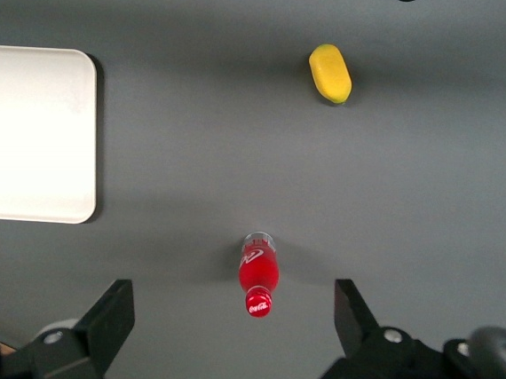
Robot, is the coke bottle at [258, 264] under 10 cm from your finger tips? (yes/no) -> No.
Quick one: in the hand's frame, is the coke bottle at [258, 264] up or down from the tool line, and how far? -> Down 10.0 cm.
